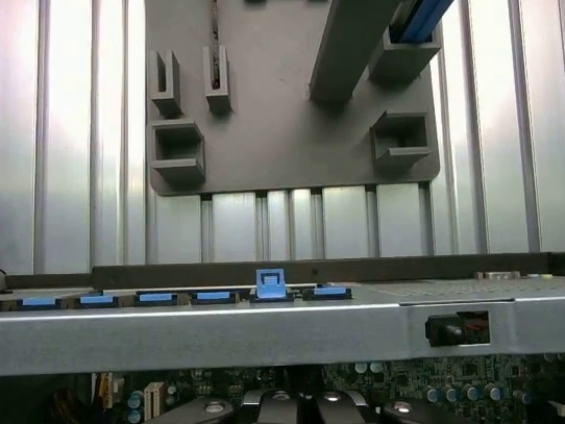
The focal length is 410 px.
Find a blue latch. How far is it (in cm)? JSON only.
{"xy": [271, 285], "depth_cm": 15.9}
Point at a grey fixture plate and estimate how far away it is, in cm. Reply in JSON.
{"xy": [280, 141], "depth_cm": 29.9}
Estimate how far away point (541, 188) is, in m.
0.303
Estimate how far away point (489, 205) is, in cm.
30.1
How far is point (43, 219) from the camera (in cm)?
29.5
